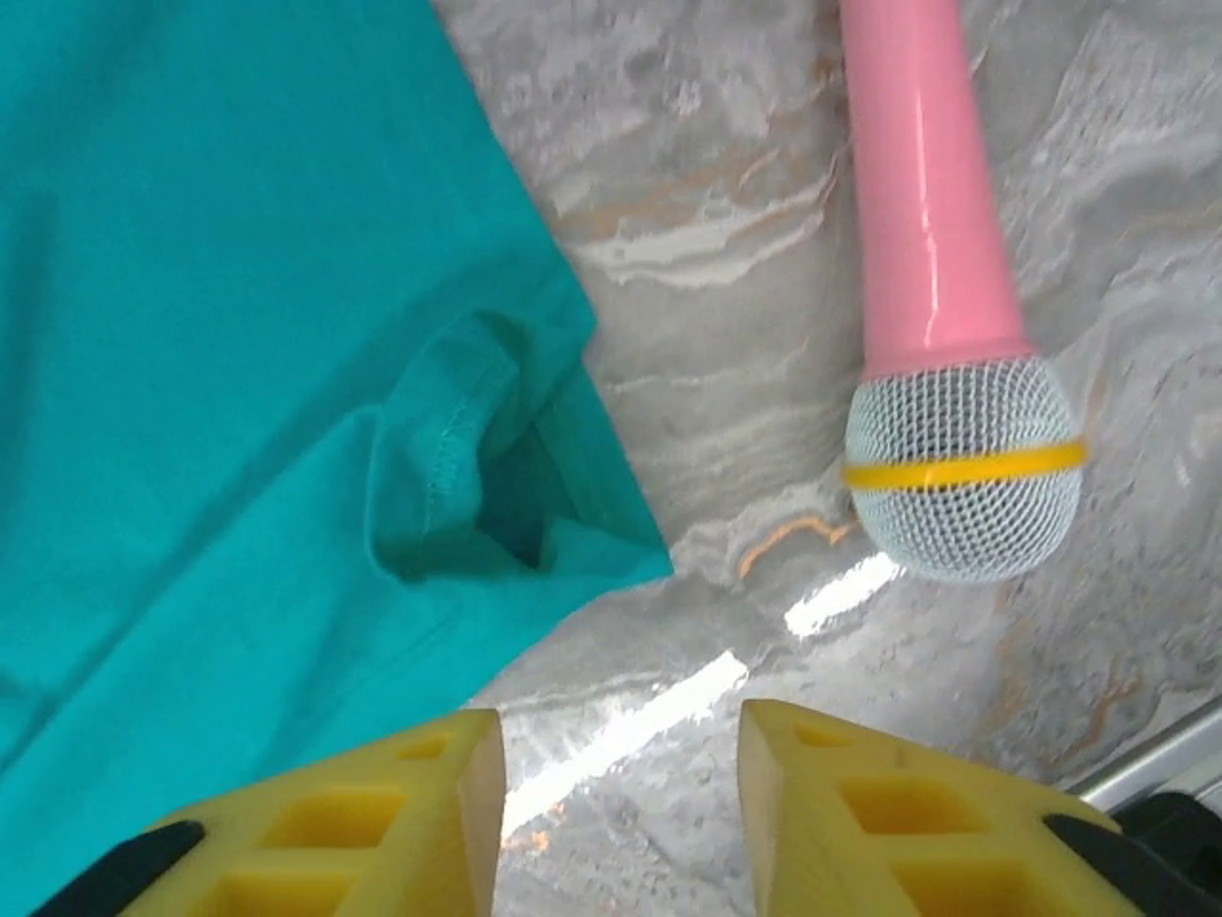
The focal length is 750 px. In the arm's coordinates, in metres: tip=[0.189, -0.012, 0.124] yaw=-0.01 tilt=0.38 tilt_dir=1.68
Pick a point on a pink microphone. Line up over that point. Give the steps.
Pink microphone: at (936, 287)
Spot straight below the gripper: (638, 562)
Offset right in the picture: about 0.066 m
Offset up in the picture: about 0.066 m
Picture right, in the arm's axes = (cos(yaw), sin(yaw)) = (cos(-0.01), sin(-0.01)) = (1.000, -0.010)
Picture up, in the arm's axes = (-sin(yaw), cos(yaw)) = (0.010, 1.000)
Move = offset right * picture right + offset up * picture up = 0.066 * (1.000, -0.010) + 0.066 * (0.010, 1.000) = (0.067, 0.065) m
Target = tip + move = (0.189, -0.012) + (0.067, 0.065) = (0.256, 0.053) m
Length of the move = sqrt(0.067^2 + 0.065^2) = 0.093 m
Already lined up (within 0.02 m)? 0.093 >= 0.02, so no
